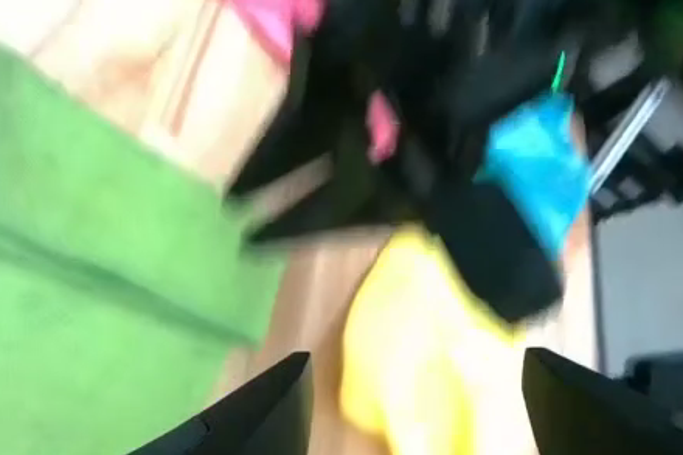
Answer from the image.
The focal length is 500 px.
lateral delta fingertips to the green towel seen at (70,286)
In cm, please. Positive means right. -15.9
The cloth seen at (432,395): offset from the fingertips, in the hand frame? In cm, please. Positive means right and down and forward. 3.5, 14.6, 22.3
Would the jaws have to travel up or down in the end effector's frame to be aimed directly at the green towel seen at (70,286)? down
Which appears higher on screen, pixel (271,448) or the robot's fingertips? the robot's fingertips
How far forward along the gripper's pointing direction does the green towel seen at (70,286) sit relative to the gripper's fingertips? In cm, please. 13.7
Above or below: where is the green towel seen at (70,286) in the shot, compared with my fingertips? above
